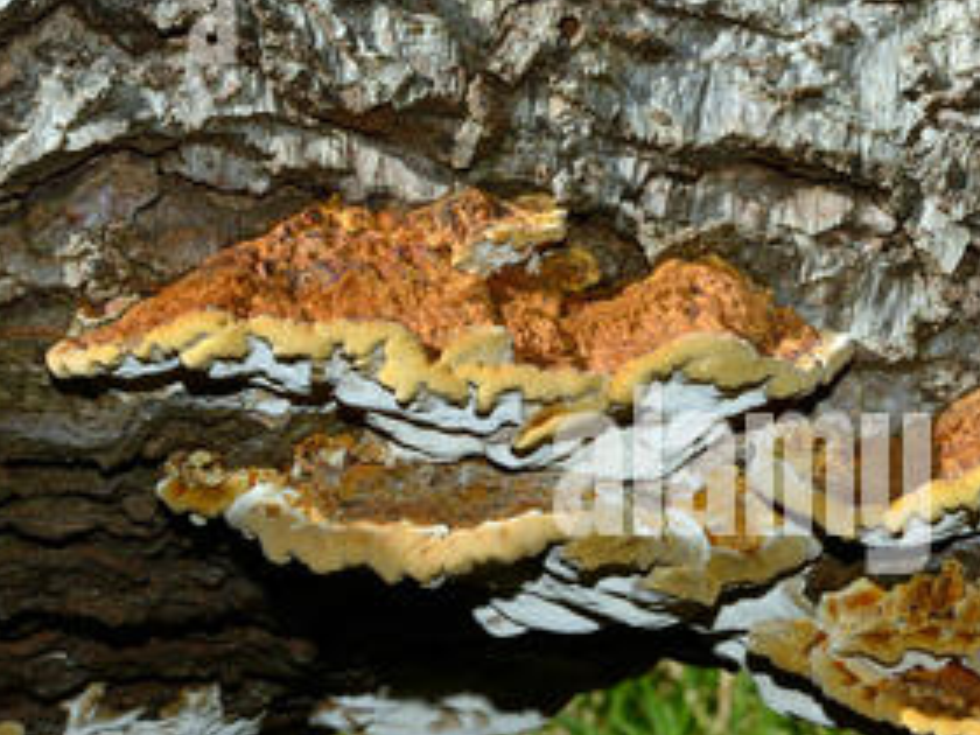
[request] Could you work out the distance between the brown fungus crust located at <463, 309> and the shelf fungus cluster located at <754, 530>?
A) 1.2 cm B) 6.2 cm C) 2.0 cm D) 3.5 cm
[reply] B) 6.2 cm
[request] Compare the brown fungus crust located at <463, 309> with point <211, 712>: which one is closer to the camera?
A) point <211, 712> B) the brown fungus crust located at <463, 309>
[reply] B) the brown fungus crust located at <463, 309>
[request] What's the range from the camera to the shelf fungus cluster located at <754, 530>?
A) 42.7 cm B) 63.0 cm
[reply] A) 42.7 cm
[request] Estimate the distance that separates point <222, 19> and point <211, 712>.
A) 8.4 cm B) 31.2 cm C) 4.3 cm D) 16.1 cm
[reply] D) 16.1 cm
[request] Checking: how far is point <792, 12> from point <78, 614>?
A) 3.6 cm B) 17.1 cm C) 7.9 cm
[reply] B) 17.1 cm
